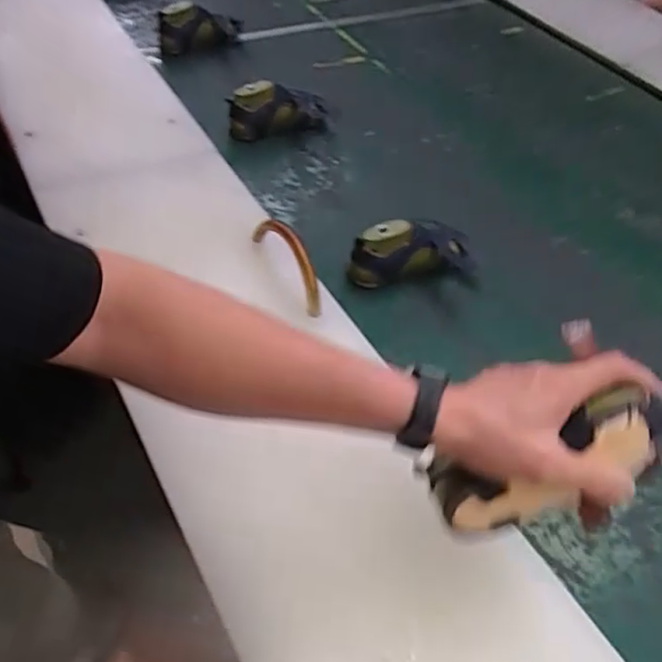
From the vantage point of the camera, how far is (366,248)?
2.311 feet

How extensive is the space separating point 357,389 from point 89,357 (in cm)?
16.8

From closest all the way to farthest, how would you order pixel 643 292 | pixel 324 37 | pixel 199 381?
pixel 199 381 → pixel 643 292 → pixel 324 37

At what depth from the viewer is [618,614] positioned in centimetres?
52.0

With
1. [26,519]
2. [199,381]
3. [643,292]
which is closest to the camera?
[199,381]

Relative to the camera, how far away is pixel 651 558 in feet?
1.803

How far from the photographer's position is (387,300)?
76.2cm

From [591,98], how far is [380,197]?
0.499m

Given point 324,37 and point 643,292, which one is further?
point 324,37

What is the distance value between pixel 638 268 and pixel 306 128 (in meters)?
0.549

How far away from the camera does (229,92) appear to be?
3.012 feet

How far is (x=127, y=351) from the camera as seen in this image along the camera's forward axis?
0.364m

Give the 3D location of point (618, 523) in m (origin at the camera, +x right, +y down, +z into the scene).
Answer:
(0.262, 0.177, 0.566)

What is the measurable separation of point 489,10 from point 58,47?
0.885 m

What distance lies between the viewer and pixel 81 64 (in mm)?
1032

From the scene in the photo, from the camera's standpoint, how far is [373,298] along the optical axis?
0.760 meters

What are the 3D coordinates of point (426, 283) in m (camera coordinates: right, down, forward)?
(0.117, -0.059, 0.754)

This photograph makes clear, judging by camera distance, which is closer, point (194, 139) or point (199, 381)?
point (199, 381)

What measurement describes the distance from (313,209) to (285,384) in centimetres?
51.1

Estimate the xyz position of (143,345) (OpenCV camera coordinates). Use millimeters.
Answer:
(-114, 8, 361)

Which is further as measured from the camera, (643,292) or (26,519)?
(643,292)

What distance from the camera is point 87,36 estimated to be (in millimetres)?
1046

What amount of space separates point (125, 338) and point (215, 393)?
0.067 meters
